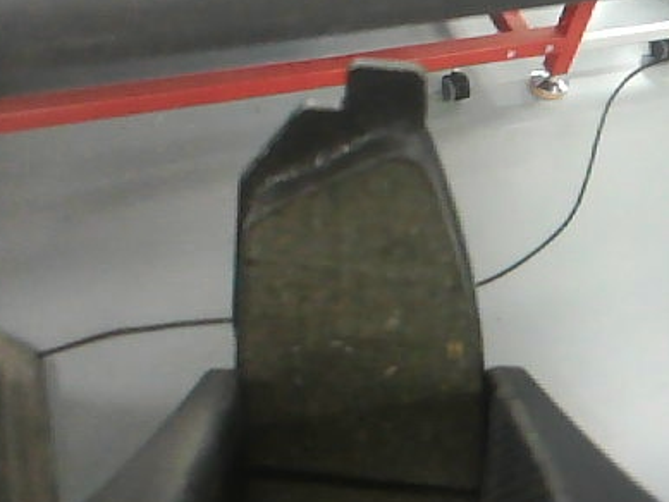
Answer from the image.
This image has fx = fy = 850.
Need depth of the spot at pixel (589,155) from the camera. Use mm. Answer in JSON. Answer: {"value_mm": 1668}
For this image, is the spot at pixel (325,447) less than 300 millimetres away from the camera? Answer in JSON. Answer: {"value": true}
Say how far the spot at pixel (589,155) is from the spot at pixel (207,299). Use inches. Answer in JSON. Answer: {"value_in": 31.8}
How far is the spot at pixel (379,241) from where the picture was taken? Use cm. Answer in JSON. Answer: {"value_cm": 11.5}
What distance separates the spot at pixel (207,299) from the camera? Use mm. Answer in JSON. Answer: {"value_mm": 1413}
